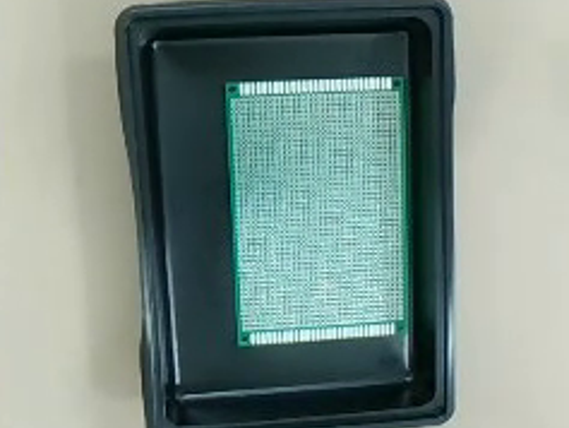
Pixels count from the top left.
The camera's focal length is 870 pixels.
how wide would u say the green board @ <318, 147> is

The estimated width of the green board @ <318, 147> is 80 mm.

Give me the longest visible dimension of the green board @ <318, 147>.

The longest measurement of the green board @ <318, 147> is around 119 mm.

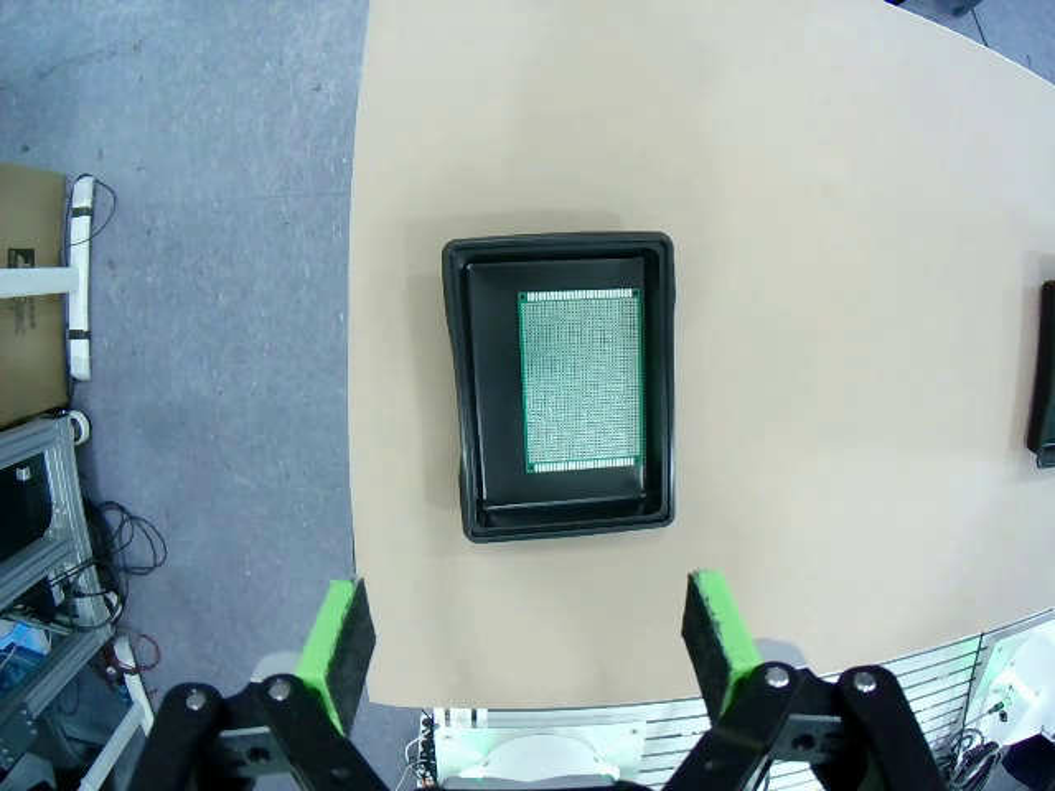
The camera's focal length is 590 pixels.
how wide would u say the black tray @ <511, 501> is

The estimated width of the black tray @ <511, 501> is 131 mm.

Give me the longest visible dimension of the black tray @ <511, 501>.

The longest measurement of the black tray @ <511, 501> is around 189 mm.

